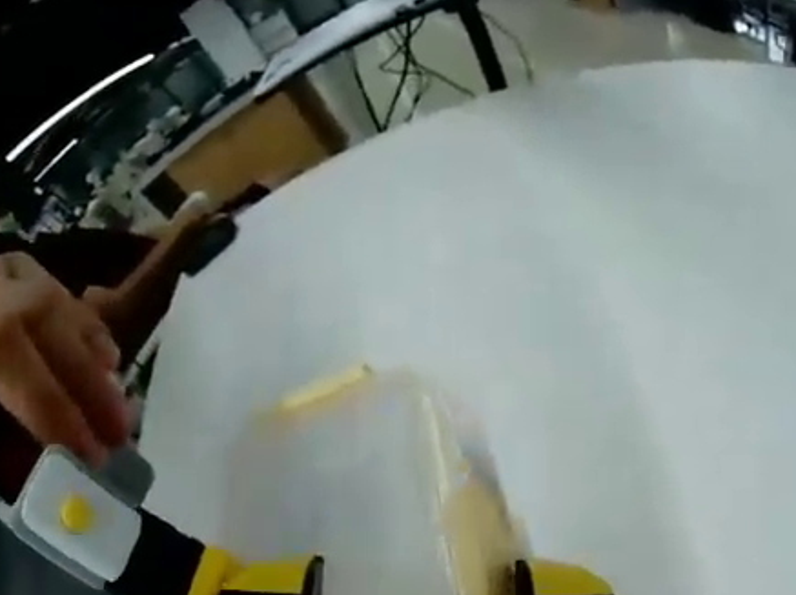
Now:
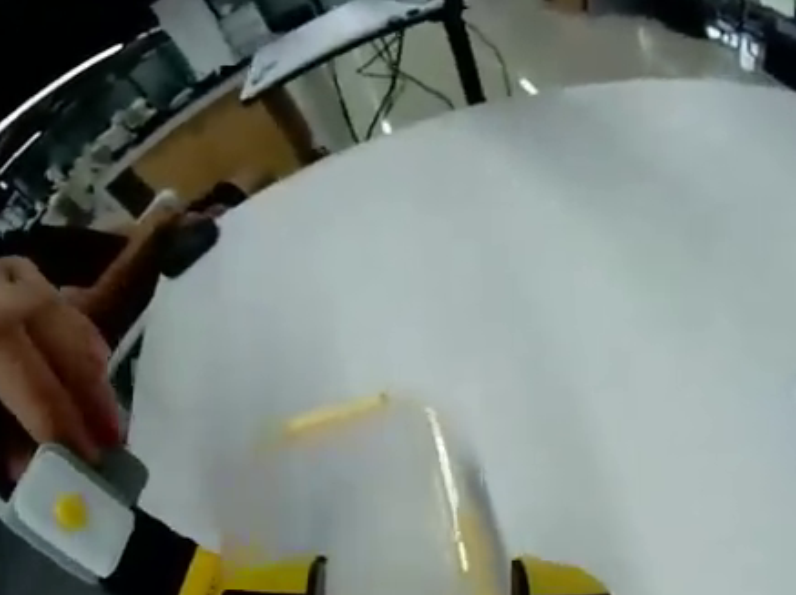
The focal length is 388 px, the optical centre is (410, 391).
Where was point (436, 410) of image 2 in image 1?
[442, 393]
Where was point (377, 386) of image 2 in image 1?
[383, 369]
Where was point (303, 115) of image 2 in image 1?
[336, 120]
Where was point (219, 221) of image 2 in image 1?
[239, 217]
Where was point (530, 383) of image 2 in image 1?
[546, 363]
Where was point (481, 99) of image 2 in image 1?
[502, 86]
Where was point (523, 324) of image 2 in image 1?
[539, 302]
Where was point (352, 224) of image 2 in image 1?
[367, 210]
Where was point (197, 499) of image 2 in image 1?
[202, 486]
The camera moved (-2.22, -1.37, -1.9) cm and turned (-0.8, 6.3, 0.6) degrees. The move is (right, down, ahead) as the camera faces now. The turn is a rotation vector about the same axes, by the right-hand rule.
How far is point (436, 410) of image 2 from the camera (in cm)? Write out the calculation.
In image 1: (442, 393)
Lens distortion: small
With the camera's turn undone = (442, 393) rotated by (0.8, -6.3, -0.6) degrees = (399, 387)
Shift in x = 399 - 436 = -37 px
Pixels from centre = 399 - 410 = -11 px
Depth = (focal length × move right - pixels from centre × move ahead) / shift = (388 × (-2.22) - (-11) × (-1.9)) / (-37) = (-861.36 - 20.9) / (-37) = -882.26 / (-37) = 23.8 cm
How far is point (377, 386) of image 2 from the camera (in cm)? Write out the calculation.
In image 1: (383, 369)
Lens distortion: small
With the camera's turn undone = (383, 369) rotated by (0.8, -6.3, -0.6) degrees = (339, 364)
Shift in x = 339 - 377 = -38 px
Pixels from centre = 339 - 410 = -71 px
Depth = (focal length × move right - pixels from centre × move ahead) / shift = (388 × (-2.22) - (-71) × (-1.9)) / (-38) = (-861.36 - 134.9) / (-38) = -996.26 / (-38) = 26.2 cm
